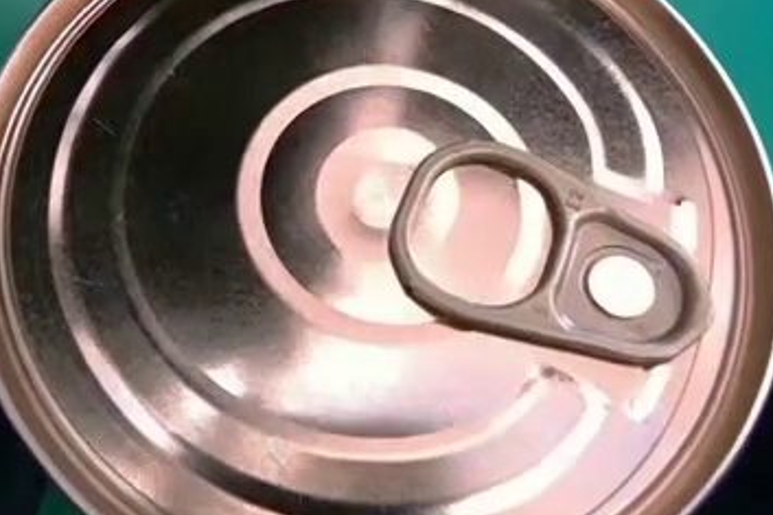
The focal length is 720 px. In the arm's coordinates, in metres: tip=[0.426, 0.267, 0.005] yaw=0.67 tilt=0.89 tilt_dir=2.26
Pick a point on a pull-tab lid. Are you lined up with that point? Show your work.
Pull-tab lid: pixel (373, 220)
Where the gripper would land if lowered vertically: (363, 319)
Gap right in the image ≈ 0.000 m
Gap up in the image ≈ 0.002 m
Image right, in the arm's axes = (cos(yaw), sin(yaw)) = (cos(0.67), sin(0.67)) = (0.784, 0.621)
Image up, in the arm's axes = (-sin(yaw), cos(yaw)) = (-0.621, 0.784)
Move = gap right * image right + gap up * image up = 0.000 * (0.784, 0.621) + 0.002 * (-0.621, 0.784) = (-0.001, 0.002) m
Goal = tip + move = (0.426, 0.267) + (-0.001, 0.002) = (0.425, 0.269) m
Distance to move = sqrt((-0.001)^2 + 0.002^2) = 0.002 m
Lined up (within 0.02 m)? 0.002 < 0.02, so yes
